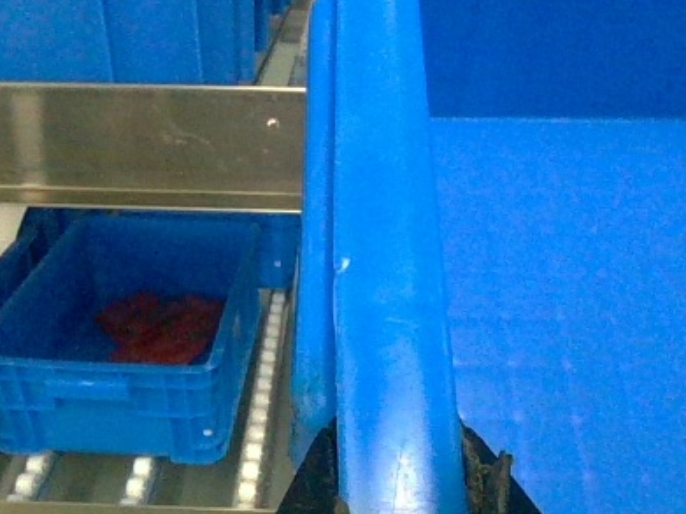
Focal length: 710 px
**What depth would a depth sensor at the camera report for the point at (272, 97) (cm)? Round it. Tell me briefly.**
About 55 centimetres from the camera.

**At what distance from the camera does the smaller blue box at (116, 341) appear (cm)? Round it. Tell me briefly.**
Around 114 centimetres.

**Less than 14 centimetres between the lens and the point at (374, 392)?**
Yes

**Which is the more distant of the point at (218, 413) and the point at (21, 92)? Tell me briefly.**
The point at (218, 413) is further away.

**How much distance separates the camera from the point at (35, 99) (cm)? Round it. Tell me briefly.**
I'd estimate 52 centimetres.

**What's the distance to the point at (174, 383) from the camera position (cm)? Round it. Tell me briefly.**
Estimated at 87 centimetres.

**20 centimetres: is the point at (592, 218) farther than that from the camera?**
Yes

